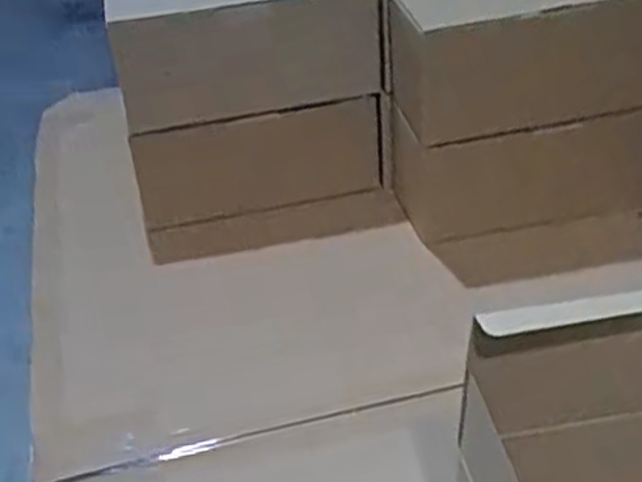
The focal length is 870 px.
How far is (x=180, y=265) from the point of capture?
0.746 metres

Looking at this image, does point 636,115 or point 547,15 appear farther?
point 636,115

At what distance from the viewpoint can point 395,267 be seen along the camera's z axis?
751 millimetres

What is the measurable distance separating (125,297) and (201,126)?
0.190 metres

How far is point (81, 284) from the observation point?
2.675ft

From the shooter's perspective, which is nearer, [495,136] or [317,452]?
[317,452]

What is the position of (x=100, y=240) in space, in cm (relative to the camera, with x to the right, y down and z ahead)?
(-20.2, -0.1, 78.8)

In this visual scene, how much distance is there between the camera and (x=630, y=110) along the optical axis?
2.280ft

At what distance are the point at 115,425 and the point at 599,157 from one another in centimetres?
43.1

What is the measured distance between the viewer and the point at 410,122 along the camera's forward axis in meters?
0.678

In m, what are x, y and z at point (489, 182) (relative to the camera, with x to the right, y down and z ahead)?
(0.136, -0.047, 0.704)

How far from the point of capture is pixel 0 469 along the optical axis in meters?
1.594

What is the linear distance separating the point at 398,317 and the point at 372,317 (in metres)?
0.023

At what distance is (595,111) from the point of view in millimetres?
688

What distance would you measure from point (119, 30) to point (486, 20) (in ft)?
0.933

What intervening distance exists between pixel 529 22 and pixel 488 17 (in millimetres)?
31

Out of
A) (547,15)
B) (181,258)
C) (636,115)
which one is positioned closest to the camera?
(547,15)

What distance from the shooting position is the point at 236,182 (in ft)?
2.494

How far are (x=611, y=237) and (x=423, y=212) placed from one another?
16.3 cm

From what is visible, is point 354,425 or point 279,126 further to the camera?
point 279,126

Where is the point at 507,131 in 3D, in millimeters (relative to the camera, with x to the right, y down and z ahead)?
(146, -86, 681)

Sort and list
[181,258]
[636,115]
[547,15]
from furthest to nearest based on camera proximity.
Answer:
[181,258] > [636,115] > [547,15]

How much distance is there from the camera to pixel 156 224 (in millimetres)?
758
